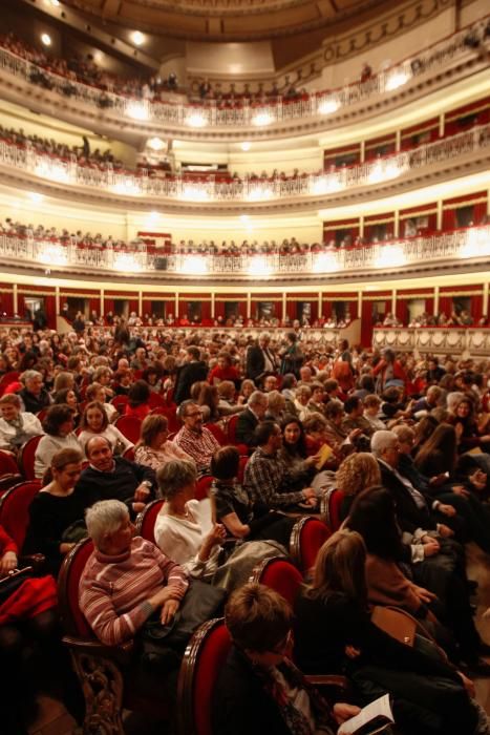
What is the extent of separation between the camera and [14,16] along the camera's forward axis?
69.7ft

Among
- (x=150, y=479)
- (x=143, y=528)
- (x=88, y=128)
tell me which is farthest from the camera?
(x=88, y=128)

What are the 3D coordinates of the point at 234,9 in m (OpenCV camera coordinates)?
(-0.49, -16.55, 24.23)

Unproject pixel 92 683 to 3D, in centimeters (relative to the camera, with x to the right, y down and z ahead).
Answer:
(-64, 132, 219)

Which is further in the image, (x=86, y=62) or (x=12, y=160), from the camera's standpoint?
(x=86, y=62)

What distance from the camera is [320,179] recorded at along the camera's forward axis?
21859 mm

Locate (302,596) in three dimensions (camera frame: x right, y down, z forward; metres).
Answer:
(0.24, 0.94, 2.15)

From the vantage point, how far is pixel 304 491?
3.91 m

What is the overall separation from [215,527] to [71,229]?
22938 mm

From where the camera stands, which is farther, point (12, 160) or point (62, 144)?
point (62, 144)

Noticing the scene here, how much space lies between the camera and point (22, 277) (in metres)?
20.0

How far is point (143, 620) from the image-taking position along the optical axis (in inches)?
83.1

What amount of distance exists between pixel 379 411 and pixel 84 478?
13.4 ft

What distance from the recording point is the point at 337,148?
23188 mm

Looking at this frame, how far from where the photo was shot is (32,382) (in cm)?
581

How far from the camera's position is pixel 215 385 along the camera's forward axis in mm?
6637

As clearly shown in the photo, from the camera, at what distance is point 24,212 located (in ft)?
69.9

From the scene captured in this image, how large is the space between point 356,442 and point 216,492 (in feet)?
6.95

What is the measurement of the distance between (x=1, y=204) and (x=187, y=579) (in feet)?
70.5

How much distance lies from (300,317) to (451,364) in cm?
1502

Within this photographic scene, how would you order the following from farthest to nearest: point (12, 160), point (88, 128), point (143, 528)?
point (88, 128) → point (12, 160) → point (143, 528)

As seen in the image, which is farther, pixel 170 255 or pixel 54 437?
pixel 170 255

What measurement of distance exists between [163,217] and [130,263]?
13.0 ft
